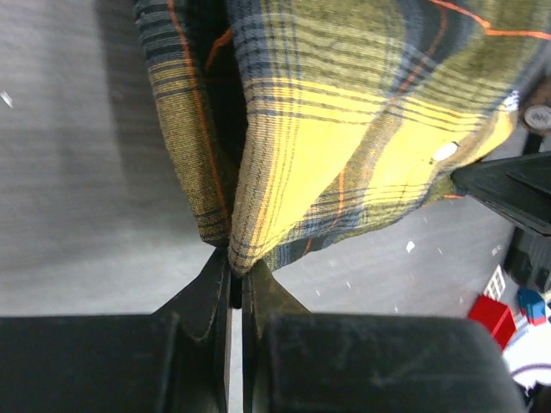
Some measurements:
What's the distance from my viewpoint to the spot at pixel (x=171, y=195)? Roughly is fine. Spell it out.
sixteen centimetres
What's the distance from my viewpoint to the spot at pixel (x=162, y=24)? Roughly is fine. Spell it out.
ten centimetres
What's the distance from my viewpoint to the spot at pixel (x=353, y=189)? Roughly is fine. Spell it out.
eighteen centimetres
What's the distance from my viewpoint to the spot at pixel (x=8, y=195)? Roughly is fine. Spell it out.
twelve centimetres
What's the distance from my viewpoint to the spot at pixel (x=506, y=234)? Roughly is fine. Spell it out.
fifty centimetres
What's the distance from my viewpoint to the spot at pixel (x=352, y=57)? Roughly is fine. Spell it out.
eleven centimetres
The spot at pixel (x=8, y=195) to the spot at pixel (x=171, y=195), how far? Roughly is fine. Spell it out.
six centimetres
